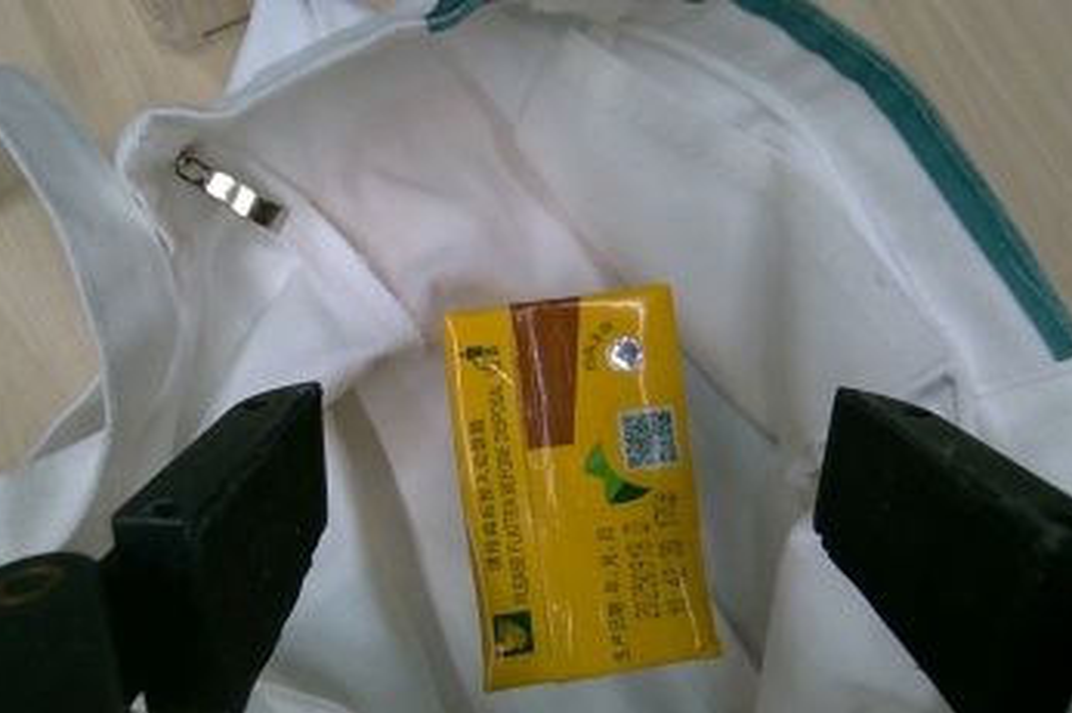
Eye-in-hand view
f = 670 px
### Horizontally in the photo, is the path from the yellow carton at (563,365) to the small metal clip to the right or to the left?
left

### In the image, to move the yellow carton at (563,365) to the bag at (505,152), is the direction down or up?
up

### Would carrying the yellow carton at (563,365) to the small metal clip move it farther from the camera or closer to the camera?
farther

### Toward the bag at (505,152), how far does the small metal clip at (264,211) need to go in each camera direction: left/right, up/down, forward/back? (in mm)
72 right, 23 up and 18 forward

